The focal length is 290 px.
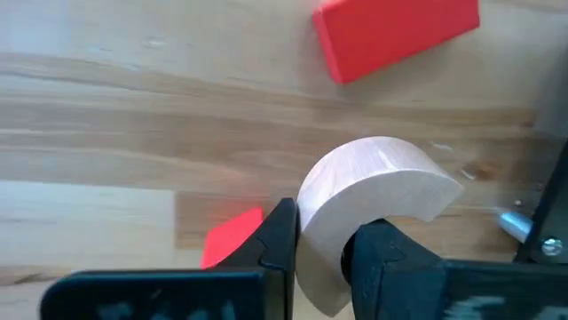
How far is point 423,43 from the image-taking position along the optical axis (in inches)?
4.64

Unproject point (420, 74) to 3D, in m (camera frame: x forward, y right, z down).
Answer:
(0.134, 0.061, -0.040)

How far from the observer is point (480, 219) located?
0.168 meters

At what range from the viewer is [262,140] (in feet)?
0.442

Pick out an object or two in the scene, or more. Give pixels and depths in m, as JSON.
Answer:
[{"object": "plain curved wooden block", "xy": [377, 200], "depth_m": 0.079}]

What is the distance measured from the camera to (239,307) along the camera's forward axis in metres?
0.037

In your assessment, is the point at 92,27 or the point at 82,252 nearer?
the point at 92,27

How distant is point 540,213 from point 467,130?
0.181ft

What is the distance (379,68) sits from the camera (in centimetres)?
12.0

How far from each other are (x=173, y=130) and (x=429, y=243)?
15.3cm

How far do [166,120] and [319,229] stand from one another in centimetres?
8.5

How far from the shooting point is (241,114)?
129 mm

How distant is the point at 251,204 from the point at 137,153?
5.8 centimetres

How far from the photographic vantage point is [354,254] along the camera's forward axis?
78mm

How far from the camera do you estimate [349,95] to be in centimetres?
13.3

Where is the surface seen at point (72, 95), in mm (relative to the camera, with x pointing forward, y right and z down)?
(117, -90, -27)

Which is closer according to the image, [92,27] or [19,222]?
[92,27]

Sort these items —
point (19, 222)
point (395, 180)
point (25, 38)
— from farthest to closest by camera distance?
1. point (19, 222)
2. point (25, 38)
3. point (395, 180)
